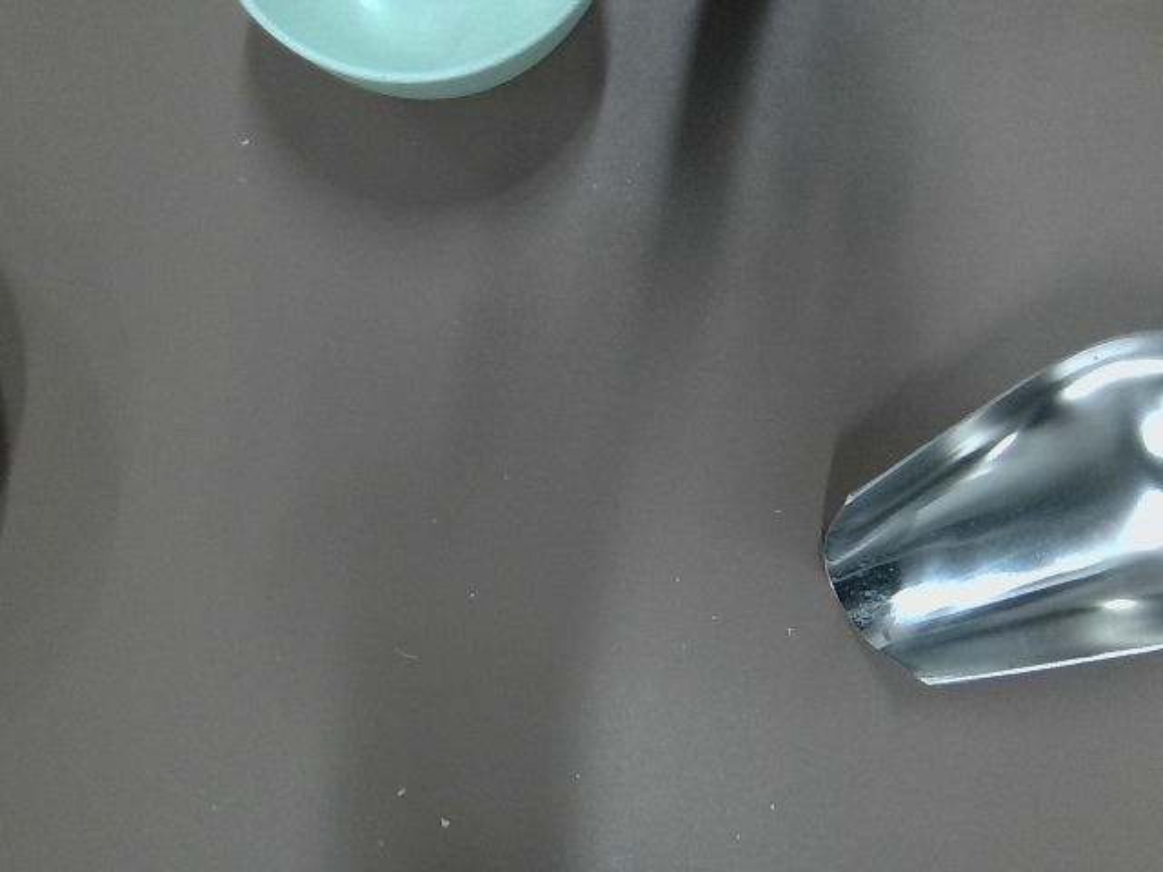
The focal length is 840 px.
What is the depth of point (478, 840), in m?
0.31
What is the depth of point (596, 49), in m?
0.31
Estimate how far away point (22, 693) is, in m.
0.32
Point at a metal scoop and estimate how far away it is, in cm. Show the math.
Pixel: (1003, 553)
Endpoints: (987, 404), (1026, 670)
Size in the image = sqrt((1026 - 987)^2 + (670 - 404)^2) = 269 px
Real size: about 9.3 cm
Depth = focal length * real size / size in the image = 840 * 9.3 / 269 = 29.0 cm
